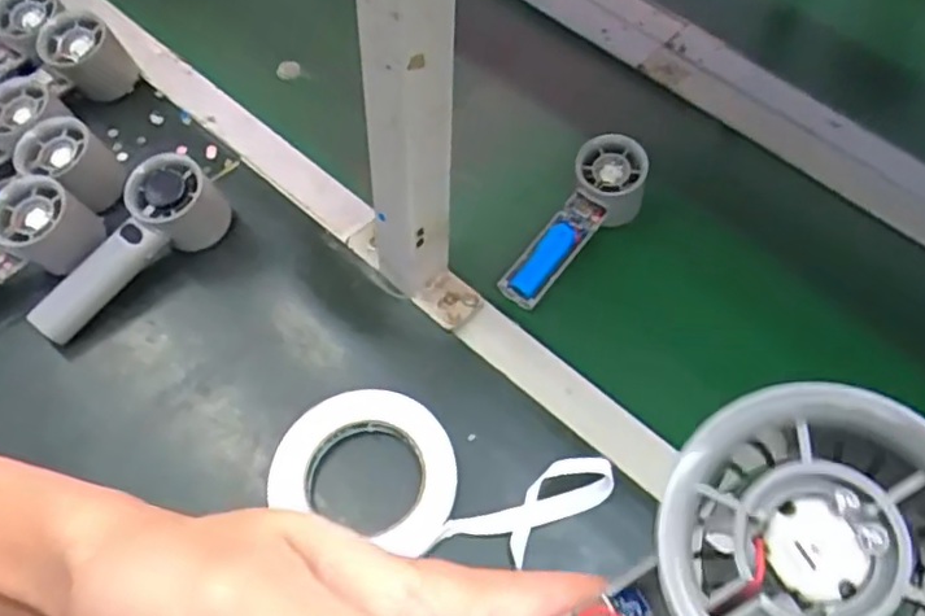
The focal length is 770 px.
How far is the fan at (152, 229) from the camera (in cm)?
58.5
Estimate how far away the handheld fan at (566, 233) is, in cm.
62.4
